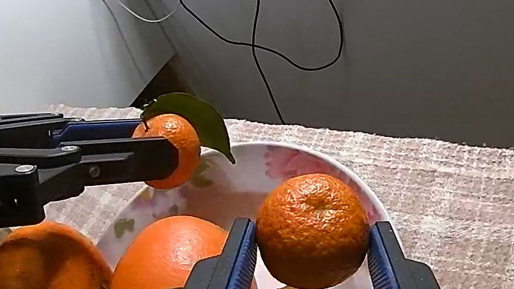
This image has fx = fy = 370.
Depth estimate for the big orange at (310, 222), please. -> 0.108 m
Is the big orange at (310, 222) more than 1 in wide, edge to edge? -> Yes
